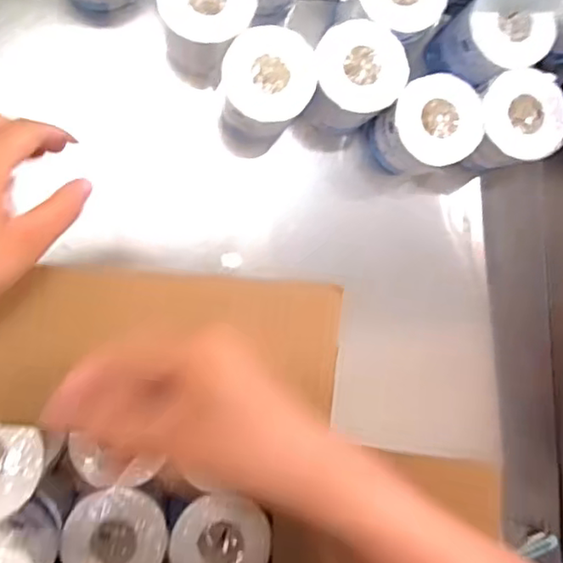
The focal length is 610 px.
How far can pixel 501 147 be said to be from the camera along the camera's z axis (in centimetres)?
66.3

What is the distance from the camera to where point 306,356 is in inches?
15.45

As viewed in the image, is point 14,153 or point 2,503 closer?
point 14,153

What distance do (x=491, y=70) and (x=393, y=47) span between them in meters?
0.125

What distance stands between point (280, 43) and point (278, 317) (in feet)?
1.160

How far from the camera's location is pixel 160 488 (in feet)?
2.207

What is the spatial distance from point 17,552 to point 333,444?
0.323 m

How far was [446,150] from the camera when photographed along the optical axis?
0.660 meters

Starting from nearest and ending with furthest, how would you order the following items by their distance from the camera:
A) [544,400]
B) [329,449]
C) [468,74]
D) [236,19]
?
[329,449] → [236,19] → [468,74] → [544,400]

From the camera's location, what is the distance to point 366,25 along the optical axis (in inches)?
24.75

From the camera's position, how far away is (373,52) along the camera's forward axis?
2.070 feet

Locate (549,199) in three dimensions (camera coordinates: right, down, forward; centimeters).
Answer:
(38.2, -11.9, 87.7)

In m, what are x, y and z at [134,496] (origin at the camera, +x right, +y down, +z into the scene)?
(-0.140, 0.203, 0.594)

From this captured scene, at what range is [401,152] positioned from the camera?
67.8cm

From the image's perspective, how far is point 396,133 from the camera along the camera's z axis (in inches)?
26.05

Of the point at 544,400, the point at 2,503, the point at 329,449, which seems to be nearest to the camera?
the point at 329,449

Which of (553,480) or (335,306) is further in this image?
(553,480)

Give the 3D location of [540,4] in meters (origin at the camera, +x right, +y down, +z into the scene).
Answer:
(0.289, -0.310, 0.667)

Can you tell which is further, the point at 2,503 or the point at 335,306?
the point at 2,503

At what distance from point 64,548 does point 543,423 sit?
60.9 cm

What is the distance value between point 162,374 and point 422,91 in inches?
18.78

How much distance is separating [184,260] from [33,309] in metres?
0.353

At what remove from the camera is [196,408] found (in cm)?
27.8
